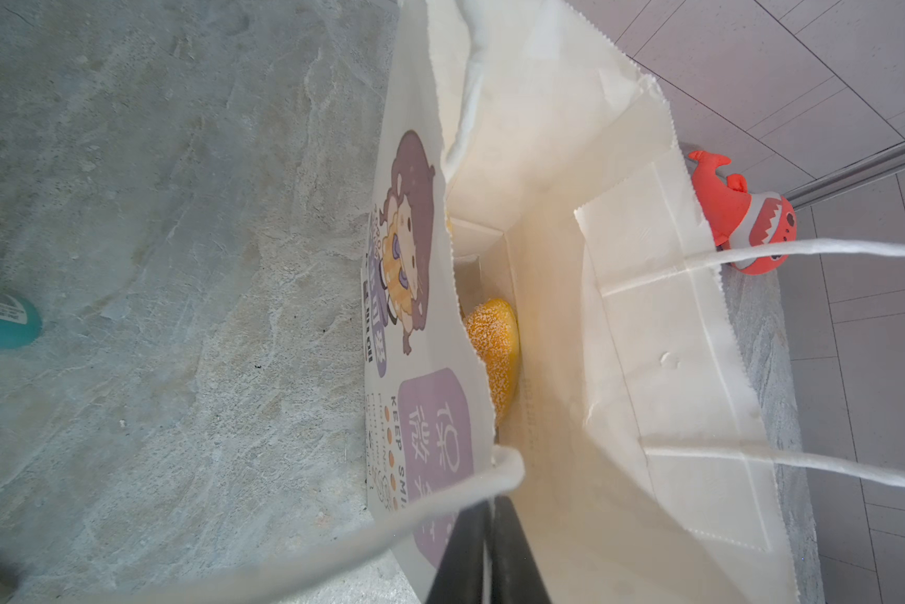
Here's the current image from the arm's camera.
Input: Determine whether the paper bag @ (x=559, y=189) is within 50 centimeters of the end-effector fingertips. (yes/no)
Output: Yes.
